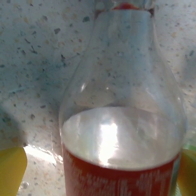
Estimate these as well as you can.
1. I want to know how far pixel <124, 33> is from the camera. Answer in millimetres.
Around 105 millimetres
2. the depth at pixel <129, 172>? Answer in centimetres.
Around 6.6 centimetres
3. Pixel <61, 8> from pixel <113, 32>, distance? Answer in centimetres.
Around 3.5 centimetres
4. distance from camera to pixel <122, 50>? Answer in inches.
Around 4.2 inches
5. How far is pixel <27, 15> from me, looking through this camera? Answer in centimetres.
Around 8.2 centimetres
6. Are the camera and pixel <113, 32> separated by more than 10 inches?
No
